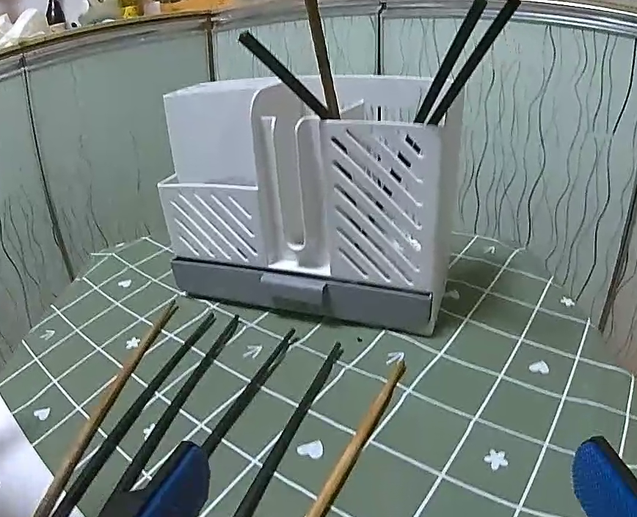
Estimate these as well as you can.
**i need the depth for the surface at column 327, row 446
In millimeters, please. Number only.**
251

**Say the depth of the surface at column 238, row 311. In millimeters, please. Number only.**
386

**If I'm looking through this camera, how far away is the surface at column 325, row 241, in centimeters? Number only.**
34.3

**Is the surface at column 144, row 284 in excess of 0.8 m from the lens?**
No.

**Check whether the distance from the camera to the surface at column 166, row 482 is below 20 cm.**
Yes.

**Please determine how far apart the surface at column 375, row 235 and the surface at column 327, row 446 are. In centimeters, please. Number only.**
14.7

